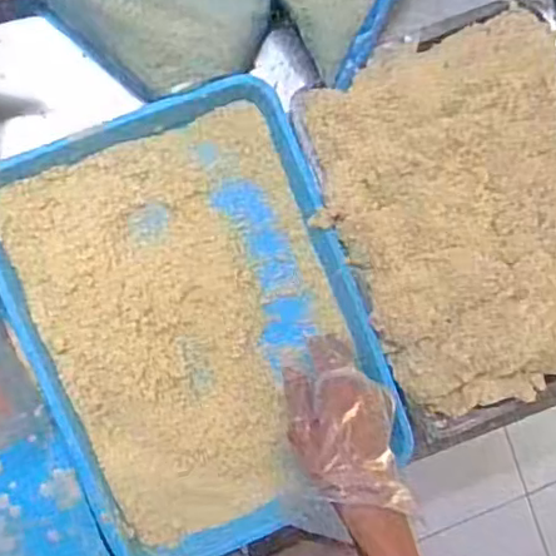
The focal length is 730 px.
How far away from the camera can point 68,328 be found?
0.680 meters

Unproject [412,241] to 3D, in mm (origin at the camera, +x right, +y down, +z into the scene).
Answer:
(123, -33, 665)

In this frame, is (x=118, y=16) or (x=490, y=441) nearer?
(x=118, y=16)

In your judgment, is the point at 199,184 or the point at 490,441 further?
the point at 490,441

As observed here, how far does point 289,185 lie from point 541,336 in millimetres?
279

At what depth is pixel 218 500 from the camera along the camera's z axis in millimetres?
695

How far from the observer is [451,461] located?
64.41 inches

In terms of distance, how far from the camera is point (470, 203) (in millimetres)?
664

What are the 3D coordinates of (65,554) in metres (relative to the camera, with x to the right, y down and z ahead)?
(-0.207, 0.269, 0.693)

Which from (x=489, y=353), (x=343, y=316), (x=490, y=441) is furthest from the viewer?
(x=490, y=441)

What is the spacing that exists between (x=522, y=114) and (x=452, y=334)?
21.7 centimetres

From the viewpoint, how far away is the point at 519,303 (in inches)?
25.82

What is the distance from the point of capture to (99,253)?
0.693 metres

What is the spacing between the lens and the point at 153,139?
715 mm

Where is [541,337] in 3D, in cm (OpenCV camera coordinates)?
(24.0, 5.4, 65.6)

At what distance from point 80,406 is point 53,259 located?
0.139 metres

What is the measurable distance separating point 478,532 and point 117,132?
1373 mm

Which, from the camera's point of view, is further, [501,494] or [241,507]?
[501,494]

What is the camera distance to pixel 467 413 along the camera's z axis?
70.2cm

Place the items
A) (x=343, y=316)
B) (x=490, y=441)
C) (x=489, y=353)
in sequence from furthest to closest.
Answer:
(x=490, y=441), (x=343, y=316), (x=489, y=353)

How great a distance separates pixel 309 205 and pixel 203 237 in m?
0.108

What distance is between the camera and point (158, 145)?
717mm

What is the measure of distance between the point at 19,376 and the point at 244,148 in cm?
30.3
